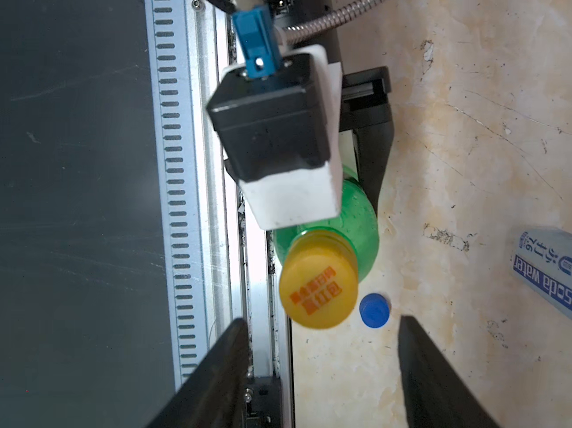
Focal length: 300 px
(1) The blue cap — left of the gripper or not?
Solution: No.
